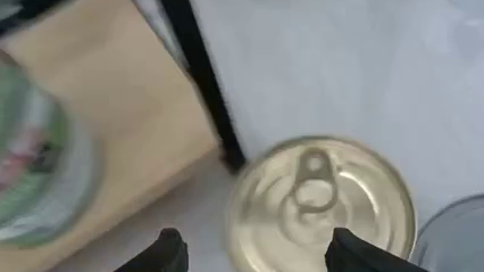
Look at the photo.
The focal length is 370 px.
The camera is separated from the round metal salmon tin at <320, 186> by 16 centimetres.
For the fingers to line up with the round metal salmon tin at <320, 186>, the hand should shift 3 centimetres right.
